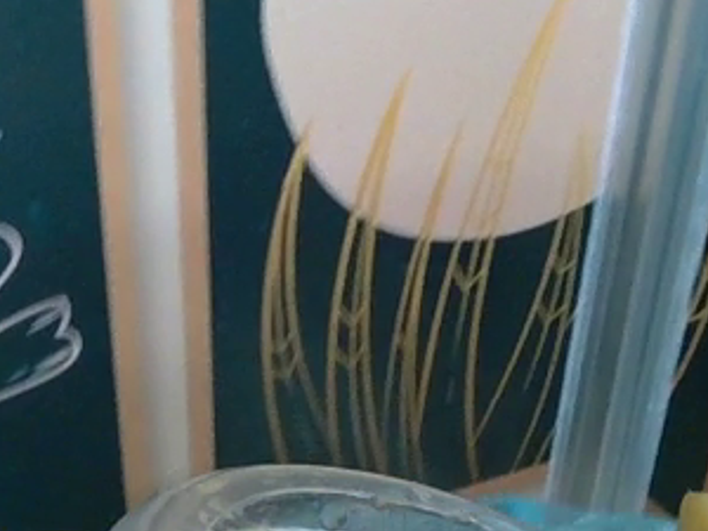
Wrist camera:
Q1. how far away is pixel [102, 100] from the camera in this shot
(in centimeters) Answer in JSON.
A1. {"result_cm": 34.6}

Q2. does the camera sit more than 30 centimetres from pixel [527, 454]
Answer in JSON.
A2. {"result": true}

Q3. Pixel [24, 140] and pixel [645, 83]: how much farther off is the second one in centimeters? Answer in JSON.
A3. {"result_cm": 10.8}

